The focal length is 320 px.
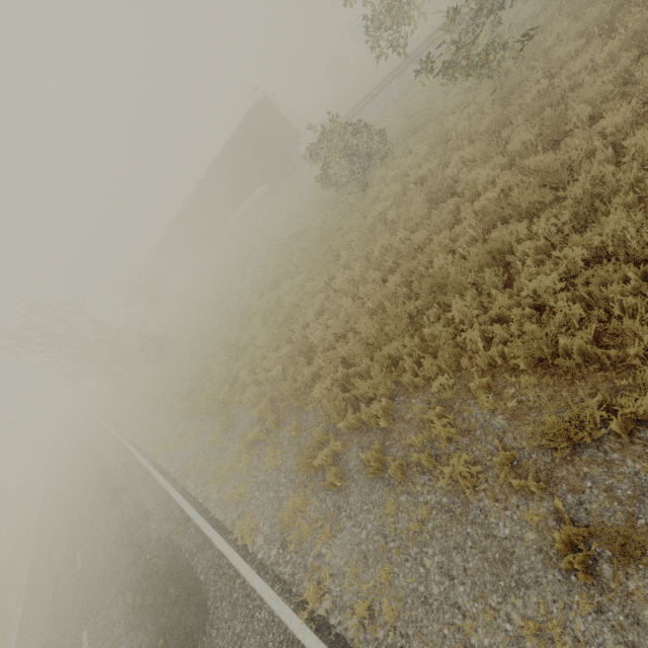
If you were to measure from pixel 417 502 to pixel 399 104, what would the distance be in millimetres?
16339

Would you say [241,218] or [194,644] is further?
[241,218]

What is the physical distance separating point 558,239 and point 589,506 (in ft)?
12.4

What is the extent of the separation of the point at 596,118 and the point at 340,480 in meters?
7.72

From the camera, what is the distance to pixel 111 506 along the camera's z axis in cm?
1255

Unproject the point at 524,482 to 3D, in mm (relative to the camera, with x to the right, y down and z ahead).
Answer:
(2176, 1716, 3508)

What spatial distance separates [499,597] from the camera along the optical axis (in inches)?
128

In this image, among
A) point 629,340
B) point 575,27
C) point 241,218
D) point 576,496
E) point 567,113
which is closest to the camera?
point 576,496

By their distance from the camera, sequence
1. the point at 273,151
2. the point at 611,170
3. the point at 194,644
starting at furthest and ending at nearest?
the point at 273,151 → the point at 194,644 → the point at 611,170

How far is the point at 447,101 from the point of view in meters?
11.8

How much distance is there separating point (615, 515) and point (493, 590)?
1.39 metres

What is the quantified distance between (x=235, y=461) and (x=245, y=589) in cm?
310

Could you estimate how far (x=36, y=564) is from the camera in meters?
15.8

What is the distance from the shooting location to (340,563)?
4.70 metres

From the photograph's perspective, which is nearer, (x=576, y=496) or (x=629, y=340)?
(x=576, y=496)

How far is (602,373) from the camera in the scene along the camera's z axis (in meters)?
3.86

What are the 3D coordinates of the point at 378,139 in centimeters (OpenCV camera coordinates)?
(197, -673, 1180)

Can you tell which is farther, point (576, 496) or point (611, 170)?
point (611, 170)

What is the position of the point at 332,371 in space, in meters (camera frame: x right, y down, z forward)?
(0.19, 1.04, 7.19)
